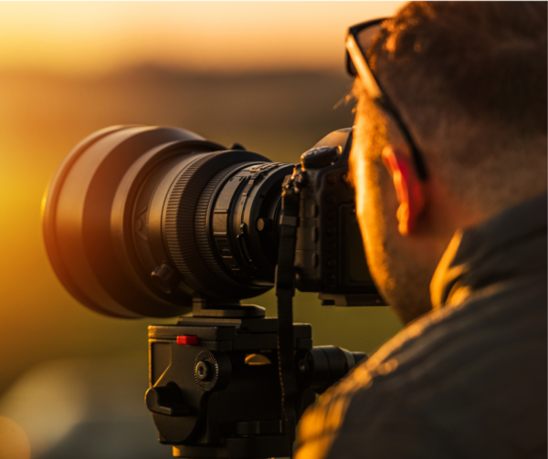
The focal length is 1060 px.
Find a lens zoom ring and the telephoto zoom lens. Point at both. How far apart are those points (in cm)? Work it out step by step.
Lens zoom ring: at (185, 224), depth ≈ 94.1 cm
Telephoto zoom lens: at (162, 221), depth ≈ 95.4 cm
Offset across the image ≈ 2.3 cm
Depth offset = 95.4 - 94.1 = 1.3 cm
Straight-line distance = √(offset across the image² + depth offset²) = √(2.3² + 1.3²) = 2.6 cm
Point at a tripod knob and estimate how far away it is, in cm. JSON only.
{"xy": [166, 401], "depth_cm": 94.2}
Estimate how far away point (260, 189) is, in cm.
91.2
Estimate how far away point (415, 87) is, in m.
0.60
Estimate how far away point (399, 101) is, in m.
0.61
